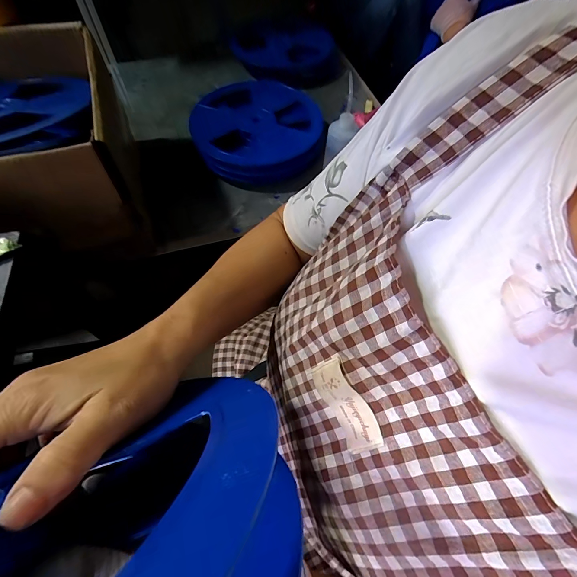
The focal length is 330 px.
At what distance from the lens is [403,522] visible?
7.34 inches

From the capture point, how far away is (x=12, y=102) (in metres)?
0.607

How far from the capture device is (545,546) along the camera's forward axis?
0.463 ft

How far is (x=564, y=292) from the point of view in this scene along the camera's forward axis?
139 millimetres

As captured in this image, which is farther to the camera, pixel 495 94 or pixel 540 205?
pixel 495 94

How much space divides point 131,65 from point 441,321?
4.508ft

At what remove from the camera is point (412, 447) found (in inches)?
7.47

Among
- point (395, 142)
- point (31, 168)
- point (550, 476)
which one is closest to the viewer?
point (550, 476)

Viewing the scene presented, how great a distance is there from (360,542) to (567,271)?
19.4 cm

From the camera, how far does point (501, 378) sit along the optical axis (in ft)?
0.508

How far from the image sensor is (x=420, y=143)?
0.197m

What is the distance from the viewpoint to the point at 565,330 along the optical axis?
140mm

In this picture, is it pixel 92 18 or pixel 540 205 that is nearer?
pixel 540 205

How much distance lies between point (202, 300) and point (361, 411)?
0.448 ft

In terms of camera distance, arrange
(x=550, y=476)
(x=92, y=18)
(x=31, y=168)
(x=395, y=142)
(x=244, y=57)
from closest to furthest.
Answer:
(x=550, y=476), (x=395, y=142), (x=31, y=168), (x=244, y=57), (x=92, y=18)

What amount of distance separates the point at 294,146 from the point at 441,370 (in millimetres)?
708

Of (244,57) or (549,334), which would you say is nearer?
(549,334)

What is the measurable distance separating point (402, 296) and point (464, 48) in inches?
6.43

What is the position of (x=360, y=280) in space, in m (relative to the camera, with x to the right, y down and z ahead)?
(0.043, -0.005, 0.196)

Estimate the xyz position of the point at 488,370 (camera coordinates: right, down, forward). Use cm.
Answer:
(9.8, 4.0, 15.9)

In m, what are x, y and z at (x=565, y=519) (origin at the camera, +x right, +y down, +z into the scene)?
(0.114, 0.095, 0.135)

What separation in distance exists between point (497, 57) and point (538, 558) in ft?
0.811

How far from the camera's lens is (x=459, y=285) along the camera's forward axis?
0.174m
